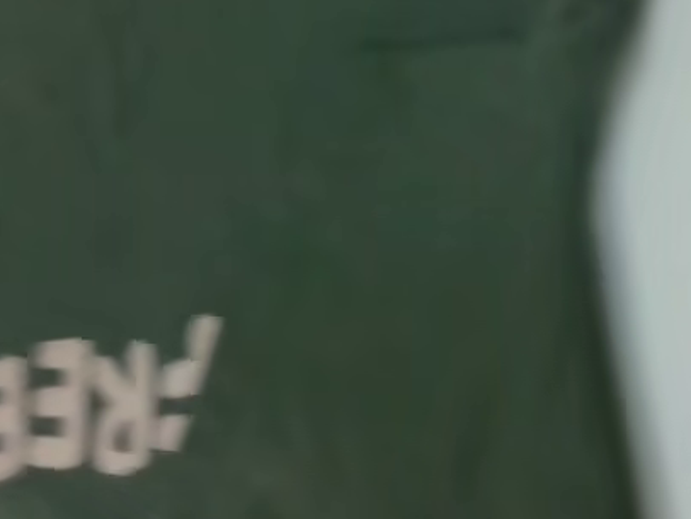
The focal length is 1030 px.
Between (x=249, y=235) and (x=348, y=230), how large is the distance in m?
0.05

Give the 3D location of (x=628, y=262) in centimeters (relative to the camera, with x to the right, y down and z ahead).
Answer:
(7.7, 0.1, 28.5)

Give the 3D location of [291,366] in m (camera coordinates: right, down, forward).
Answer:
(-0.018, 0.037, 0.353)

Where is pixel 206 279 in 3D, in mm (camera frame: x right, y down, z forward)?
(-53, 8, 390)

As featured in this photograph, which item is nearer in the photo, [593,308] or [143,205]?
[593,308]

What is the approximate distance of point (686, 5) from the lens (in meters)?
0.29

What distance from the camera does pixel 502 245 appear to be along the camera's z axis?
1.014 feet

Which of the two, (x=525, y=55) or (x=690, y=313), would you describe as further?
(x=525, y=55)

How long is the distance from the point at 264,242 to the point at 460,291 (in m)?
0.09

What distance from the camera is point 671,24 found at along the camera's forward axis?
29.2cm

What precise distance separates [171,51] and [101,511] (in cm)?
19.0

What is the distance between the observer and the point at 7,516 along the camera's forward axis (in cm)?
43.6

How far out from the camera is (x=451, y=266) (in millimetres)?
320

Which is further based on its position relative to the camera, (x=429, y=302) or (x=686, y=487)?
(x=429, y=302)

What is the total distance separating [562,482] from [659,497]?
26mm

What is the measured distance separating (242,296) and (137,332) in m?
0.06

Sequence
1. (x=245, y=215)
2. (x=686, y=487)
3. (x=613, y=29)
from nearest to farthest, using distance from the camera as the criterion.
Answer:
1. (x=686, y=487)
2. (x=613, y=29)
3. (x=245, y=215)

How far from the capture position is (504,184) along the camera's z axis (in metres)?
0.31

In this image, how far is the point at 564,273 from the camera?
0.29 metres

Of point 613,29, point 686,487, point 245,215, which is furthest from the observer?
point 245,215

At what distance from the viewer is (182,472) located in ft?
1.24

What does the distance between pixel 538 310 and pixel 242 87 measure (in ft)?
0.54

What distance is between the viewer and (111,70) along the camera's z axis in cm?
45.8
